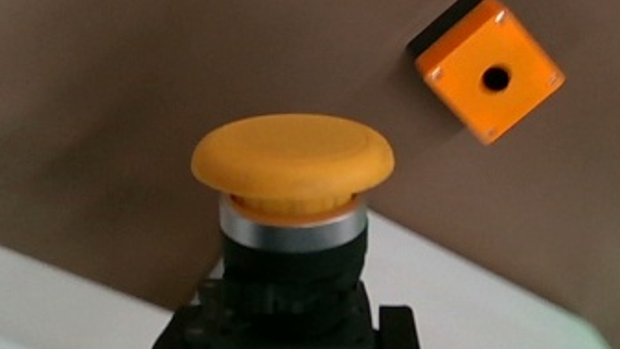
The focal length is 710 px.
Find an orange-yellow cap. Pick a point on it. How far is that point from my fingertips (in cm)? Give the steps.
Where the fingertips would meet: pixel (292, 340), depth ~ 16.4 cm
Orange-yellow cap: pixel (291, 166), depth ~ 12.6 cm
Forward = object depth - fingertip depth = 12.6 - 16.4 = -3.8 cm
Right of the fingertips ~ 0.2 cm
Down from the fingertips ~ -4.5 cm
Straight-line distance = sqrt(forward**2 + right**2 + down**2) = sqrt((-3.8)**2 + 0.2**2 + (-4.5)**2) = 5.9 cm
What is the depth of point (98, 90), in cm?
52.9
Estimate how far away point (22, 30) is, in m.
0.506
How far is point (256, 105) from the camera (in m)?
0.549
